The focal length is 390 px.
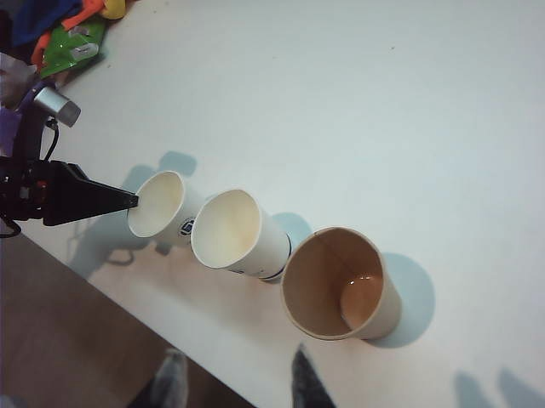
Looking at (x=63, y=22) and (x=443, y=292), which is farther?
(x=63, y=22)

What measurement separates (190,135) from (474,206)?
0.381 metres

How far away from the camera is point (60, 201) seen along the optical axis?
0.371 m

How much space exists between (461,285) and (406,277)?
0.043 meters

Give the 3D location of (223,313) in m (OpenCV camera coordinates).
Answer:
(-0.056, 0.115, 0.404)

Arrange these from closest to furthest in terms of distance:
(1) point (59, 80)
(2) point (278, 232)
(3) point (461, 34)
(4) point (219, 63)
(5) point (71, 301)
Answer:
(2) point (278, 232) < (3) point (461, 34) < (4) point (219, 63) < (1) point (59, 80) < (5) point (71, 301)

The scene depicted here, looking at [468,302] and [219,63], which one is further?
[219,63]

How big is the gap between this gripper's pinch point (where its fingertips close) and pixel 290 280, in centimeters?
19.0

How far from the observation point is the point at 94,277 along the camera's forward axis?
0.526 meters

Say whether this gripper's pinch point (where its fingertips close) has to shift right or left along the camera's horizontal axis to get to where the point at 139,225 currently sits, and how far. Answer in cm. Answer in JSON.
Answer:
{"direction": "left", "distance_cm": 13.4}

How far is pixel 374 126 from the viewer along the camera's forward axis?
408 millimetres

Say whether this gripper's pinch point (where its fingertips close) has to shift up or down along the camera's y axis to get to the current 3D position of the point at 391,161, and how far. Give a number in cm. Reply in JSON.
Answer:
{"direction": "up", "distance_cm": 7.8}

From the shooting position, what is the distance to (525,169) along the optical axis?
320 mm

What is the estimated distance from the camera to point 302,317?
0.274 m

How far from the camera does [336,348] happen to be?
335 millimetres

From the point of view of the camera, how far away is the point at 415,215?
0.349 m

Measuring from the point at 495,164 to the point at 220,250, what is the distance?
25.7 cm

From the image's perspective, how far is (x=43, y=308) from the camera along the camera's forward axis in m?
1.766

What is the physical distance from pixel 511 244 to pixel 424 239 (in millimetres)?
64

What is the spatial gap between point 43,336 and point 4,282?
1.782ft

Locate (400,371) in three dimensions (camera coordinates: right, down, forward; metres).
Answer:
(0.096, 0.132, 0.304)

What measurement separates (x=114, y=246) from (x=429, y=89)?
438 millimetres

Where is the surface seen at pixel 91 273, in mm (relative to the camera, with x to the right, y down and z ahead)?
(-254, 97, 533)

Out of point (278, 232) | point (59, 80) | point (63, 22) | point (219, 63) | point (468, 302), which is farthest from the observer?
point (59, 80)

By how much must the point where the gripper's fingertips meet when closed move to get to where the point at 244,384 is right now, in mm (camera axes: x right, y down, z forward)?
(-21, 132, 265)

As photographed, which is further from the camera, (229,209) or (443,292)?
(229,209)

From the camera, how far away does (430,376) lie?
29.3 centimetres
